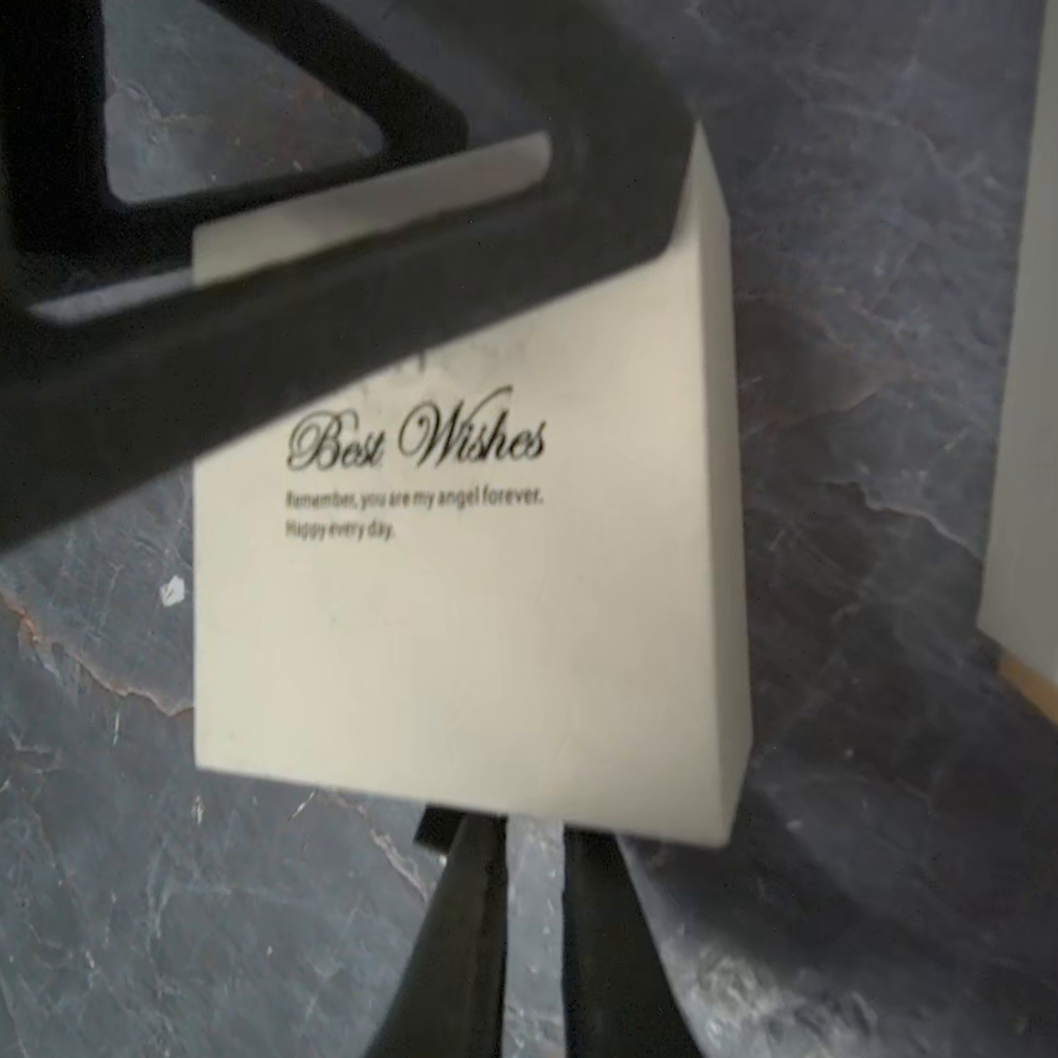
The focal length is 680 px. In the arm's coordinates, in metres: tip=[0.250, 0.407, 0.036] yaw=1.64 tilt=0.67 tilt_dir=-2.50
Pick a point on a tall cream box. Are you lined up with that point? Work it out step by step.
Tall cream box: pixel (469, 591)
Where the gripper would land if lowered vertically: (581, 805)
Gap right in the picture: about 0.001 m
Gap up in the picture: about 0.037 m
Picture right, in the arm's axes = (cos(yaw), sin(yaw)) = (cos(1.64), sin(1.64)) = (-0.069, 0.998)
Picture up, in the arm's axes = (-sin(yaw), cos(yaw)) = (-0.998, -0.069)
Move = gap right * picture right + gap up * picture up = 0.001 * (-0.069, 0.998) + 0.037 * (-0.998, -0.069) = (-0.037, -0.002) m
New position = tip + move = (0.250, 0.407) + (-0.037, -0.002) = (0.213, 0.405) m
Distance to move = sqrt((-0.037)^2 + (-0.002)^2) = 0.037 m
Lined up (within 0.02 m)? 0.037 >= 0.02, so no
